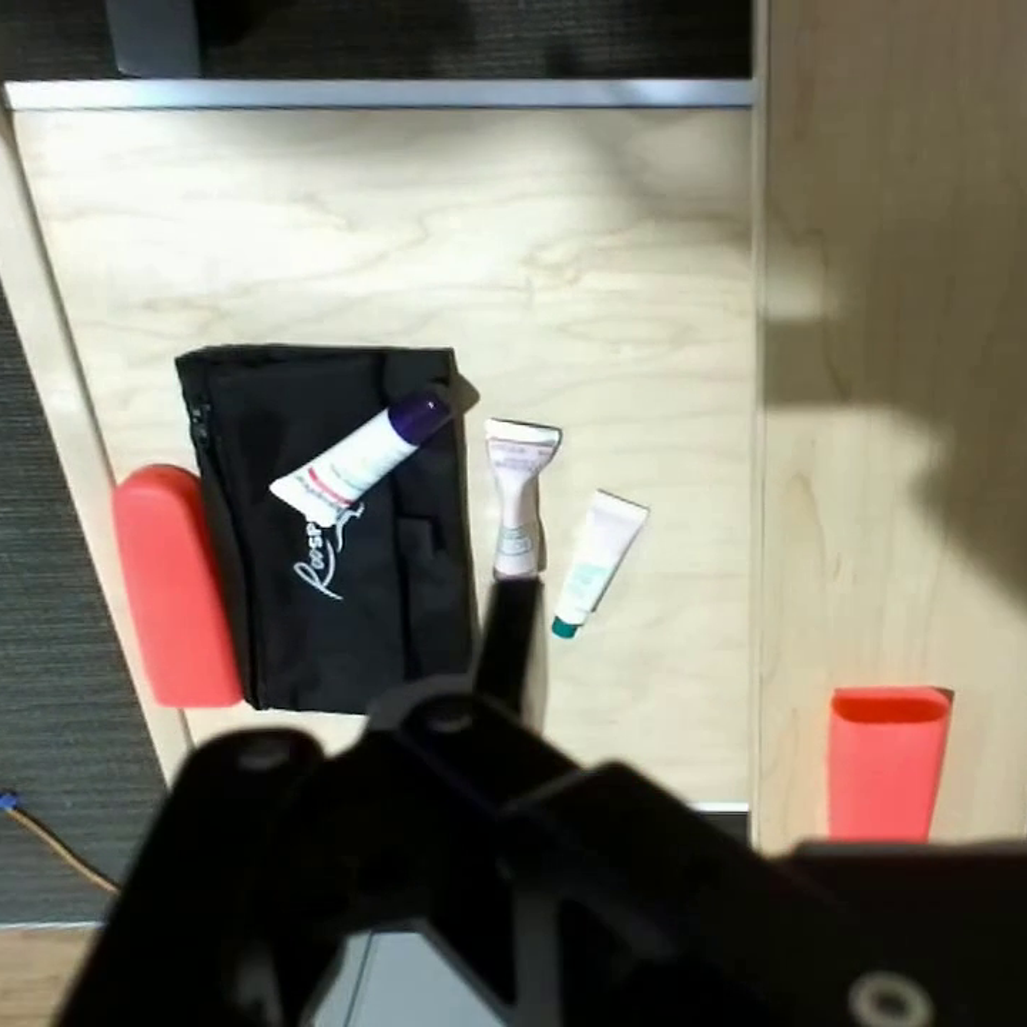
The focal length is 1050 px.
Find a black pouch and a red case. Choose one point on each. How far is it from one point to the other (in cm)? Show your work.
Black pouch: at (350, 594), depth ~ 44.4 cm
Red case: at (159, 518), depth ~ 42.4 cm
Gap across the image ~ 7.9 cm
Depth gap = 44.4 - 42.4 = 2.0 cm
Total distance = sqrt(gap across the image**2 + depth gap**2) = sqrt(7.9**2 + 2.0**2) = 8.1 cm
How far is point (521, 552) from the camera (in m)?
0.43
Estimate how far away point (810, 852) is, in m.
0.10
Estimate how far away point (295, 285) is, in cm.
39.2
